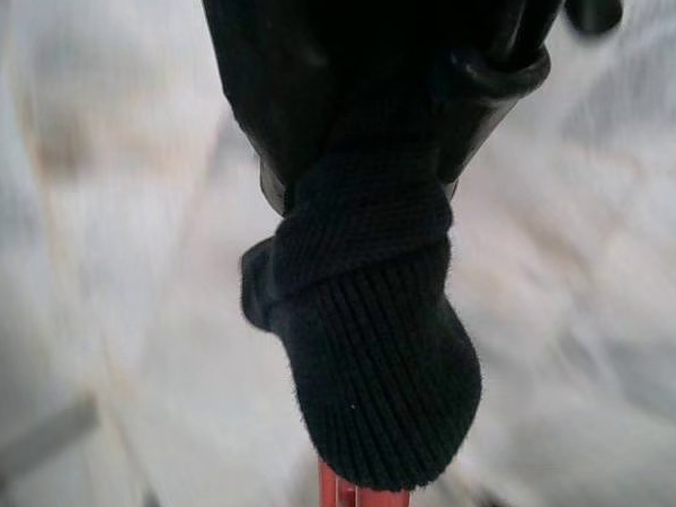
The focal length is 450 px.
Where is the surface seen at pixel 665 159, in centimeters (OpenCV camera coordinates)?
(42.4, -12.2, 56.4)

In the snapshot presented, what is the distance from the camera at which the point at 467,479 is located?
2.196 feet

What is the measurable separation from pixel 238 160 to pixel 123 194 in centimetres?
19.1

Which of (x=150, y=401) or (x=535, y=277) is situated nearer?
(x=535, y=277)

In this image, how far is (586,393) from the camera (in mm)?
631

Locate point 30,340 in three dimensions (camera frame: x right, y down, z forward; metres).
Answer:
(-0.557, 0.158, 0.803)

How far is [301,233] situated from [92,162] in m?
0.712

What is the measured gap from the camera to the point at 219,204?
2.107 feet

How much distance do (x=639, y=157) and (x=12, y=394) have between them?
109.4 centimetres

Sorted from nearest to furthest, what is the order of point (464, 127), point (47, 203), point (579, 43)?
point (464, 127) → point (579, 43) → point (47, 203)

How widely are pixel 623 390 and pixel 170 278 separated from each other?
2.274ft

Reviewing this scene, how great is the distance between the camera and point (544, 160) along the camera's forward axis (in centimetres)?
57.6

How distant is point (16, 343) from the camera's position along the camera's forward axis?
2.649ft

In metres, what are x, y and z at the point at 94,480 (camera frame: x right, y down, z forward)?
(-0.449, 0.417, 0.811)

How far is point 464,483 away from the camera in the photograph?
671 mm

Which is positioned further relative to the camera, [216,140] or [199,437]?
[199,437]

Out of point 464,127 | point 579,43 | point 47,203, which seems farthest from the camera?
point 47,203

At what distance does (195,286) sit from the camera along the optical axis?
68.5 centimetres

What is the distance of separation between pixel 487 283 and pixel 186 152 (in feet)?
1.514

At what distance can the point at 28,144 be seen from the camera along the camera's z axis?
0.669 metres

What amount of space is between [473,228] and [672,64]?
311mm

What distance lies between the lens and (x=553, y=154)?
0.574m

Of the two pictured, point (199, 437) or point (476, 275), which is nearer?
point (476, 275)
